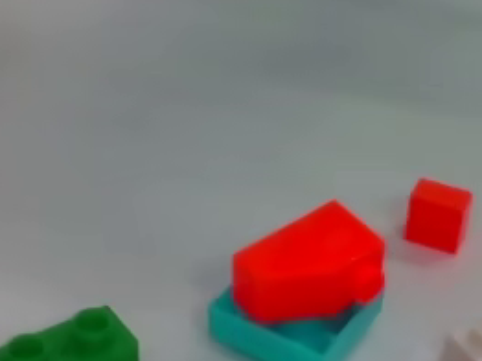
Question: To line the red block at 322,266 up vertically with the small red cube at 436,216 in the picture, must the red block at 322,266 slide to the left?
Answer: no

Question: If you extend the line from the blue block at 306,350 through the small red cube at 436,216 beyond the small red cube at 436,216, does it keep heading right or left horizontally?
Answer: right

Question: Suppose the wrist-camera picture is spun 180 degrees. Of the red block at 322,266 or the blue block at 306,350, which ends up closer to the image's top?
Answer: the blue block

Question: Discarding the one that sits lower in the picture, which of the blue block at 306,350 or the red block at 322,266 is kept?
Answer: the red block

